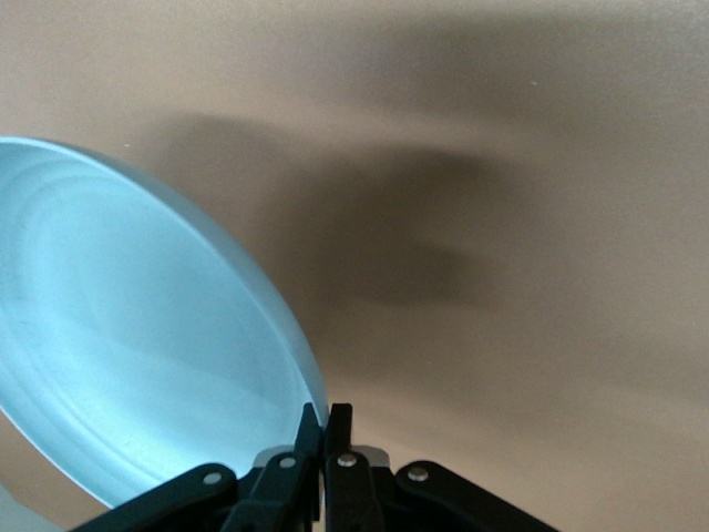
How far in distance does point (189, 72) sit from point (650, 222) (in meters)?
0.243

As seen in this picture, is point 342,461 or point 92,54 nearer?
point 342,461

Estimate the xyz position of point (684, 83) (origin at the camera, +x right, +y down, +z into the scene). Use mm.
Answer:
(120, -68, 156)

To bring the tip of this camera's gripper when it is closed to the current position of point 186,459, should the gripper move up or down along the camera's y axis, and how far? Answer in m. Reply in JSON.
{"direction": "down", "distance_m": 0.037}

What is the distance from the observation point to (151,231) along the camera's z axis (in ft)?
0.536

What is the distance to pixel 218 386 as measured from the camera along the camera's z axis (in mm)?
195

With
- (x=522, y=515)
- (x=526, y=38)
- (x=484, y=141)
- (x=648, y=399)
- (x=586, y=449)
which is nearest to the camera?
(x=522, y=515)

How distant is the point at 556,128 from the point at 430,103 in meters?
0.055

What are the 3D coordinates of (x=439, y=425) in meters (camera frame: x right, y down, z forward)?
(0.054, 0.103, 0.281)

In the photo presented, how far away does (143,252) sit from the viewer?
0.171m

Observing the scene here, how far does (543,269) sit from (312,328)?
15.0cm

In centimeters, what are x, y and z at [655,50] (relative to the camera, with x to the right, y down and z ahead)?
(10.9, -7.9, 15.5)

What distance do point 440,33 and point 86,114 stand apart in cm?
24.0

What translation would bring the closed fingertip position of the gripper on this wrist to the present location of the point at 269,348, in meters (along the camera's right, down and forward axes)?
(-0.024, -0.028, 0.006)

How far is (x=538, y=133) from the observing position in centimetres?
18.3

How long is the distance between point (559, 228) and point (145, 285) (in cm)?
18.5

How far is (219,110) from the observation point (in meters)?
0.241

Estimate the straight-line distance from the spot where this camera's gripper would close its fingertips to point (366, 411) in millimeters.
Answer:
147

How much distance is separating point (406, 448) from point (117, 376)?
19.4cm

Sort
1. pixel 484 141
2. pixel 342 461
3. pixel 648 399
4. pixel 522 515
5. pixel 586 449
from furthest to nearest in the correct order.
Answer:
pixel 586 449
pixel 648 399
pixel 484 141
pixel 342 461
pixel 522 515

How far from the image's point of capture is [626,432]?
229 millimetres

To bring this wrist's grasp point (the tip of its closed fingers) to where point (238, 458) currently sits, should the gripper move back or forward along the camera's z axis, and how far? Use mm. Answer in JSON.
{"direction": "forward", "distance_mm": 39}

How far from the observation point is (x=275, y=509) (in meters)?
0.090

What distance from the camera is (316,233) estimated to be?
0.252 metres

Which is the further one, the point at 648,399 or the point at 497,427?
the point at 497,427

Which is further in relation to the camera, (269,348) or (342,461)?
(269,348)

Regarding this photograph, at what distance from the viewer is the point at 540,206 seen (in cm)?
19.6
